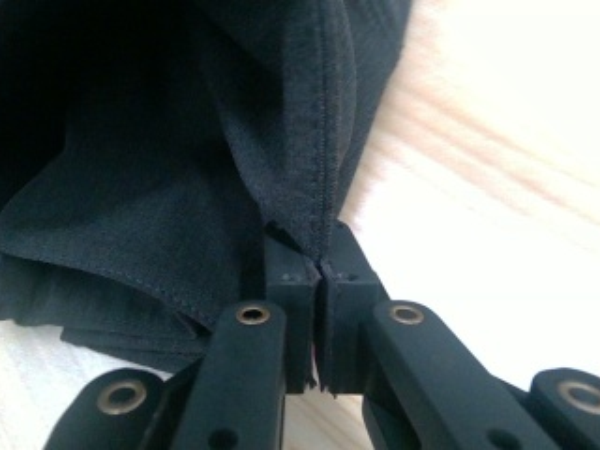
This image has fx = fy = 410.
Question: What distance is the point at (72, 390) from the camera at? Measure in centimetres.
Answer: Around 15 cm

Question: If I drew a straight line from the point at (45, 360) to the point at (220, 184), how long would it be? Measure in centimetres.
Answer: Around 10 cm

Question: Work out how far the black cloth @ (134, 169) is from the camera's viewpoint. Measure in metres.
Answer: Around 0.17 m

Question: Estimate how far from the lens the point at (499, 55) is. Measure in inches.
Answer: Around 7 in

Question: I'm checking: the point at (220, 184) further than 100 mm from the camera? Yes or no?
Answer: Yes

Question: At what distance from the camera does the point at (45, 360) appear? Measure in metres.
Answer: Around 0.15 m

